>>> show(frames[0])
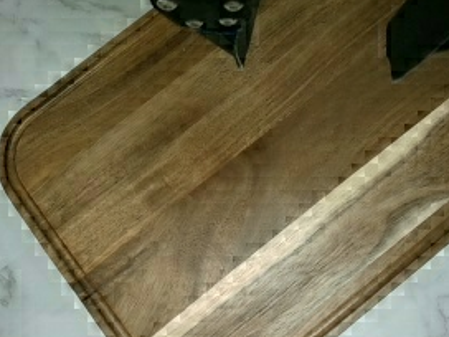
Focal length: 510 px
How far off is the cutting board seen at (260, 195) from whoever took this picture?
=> 0.432 m
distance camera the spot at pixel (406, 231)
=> 0.425 m
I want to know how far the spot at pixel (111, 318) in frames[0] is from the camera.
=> 0.424 m
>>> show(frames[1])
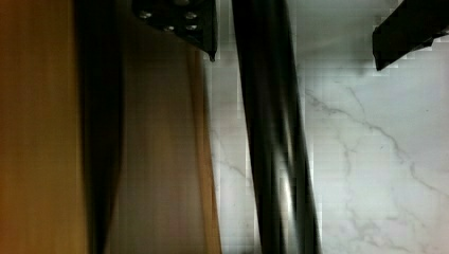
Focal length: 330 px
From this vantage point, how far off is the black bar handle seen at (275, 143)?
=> 0.117 m
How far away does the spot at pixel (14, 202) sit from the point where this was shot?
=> 0.086 m
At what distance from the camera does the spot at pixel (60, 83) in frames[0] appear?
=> 0.462 m
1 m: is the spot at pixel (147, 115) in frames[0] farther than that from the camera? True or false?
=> false
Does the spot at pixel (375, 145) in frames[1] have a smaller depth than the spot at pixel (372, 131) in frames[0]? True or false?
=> true
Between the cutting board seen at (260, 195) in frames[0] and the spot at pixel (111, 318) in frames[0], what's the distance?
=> 0.159 m
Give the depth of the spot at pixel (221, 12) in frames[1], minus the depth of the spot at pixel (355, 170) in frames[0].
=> -0.219 m
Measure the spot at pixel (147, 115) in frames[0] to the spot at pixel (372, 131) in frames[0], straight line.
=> 0.195 m
